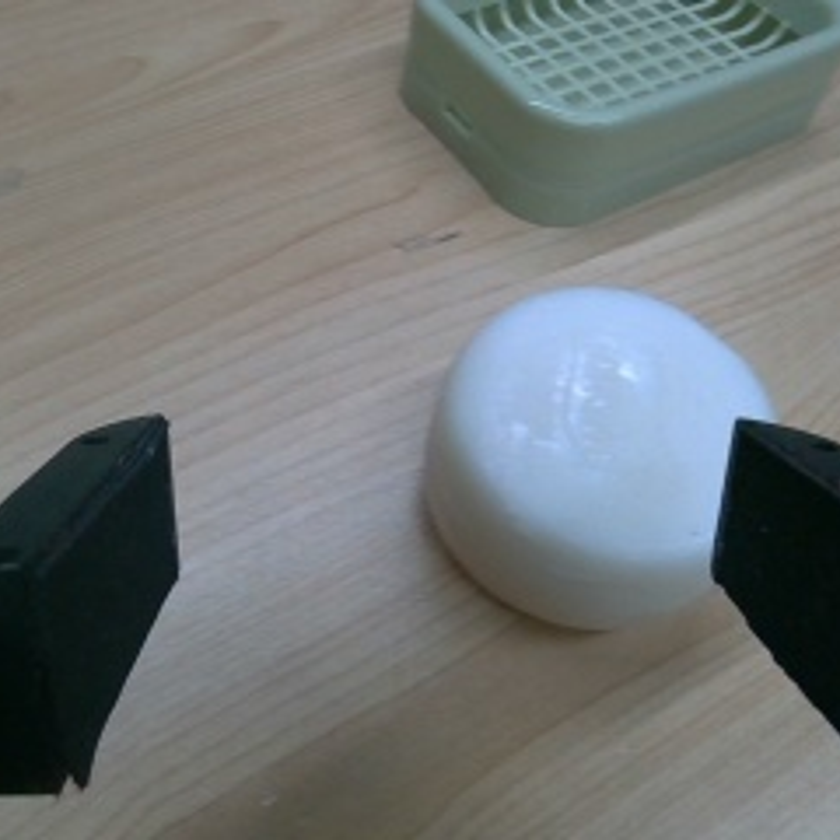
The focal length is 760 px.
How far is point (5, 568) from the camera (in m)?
0.063
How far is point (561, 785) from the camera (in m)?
0.139
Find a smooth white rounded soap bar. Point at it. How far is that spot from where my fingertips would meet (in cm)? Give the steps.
Where the fingertips would meet: at (439, 471), depth ≈ 11.4 cm
Smooth white rounded soap bar: at (600, 393), depth ≈ 14.1 cm
Forward = object depth - fingertip depth = 14.1 - 11.4 = 2.7 cm
Right of the fingertips ≈ 3.2 cm
Down from the fingertips ≈ -1.2 cm
Total distance = √(forward² + right² + down²) = √(2.7² + 3.2² + (-1.2)²) = 4.4 cm
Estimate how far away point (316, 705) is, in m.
0.144
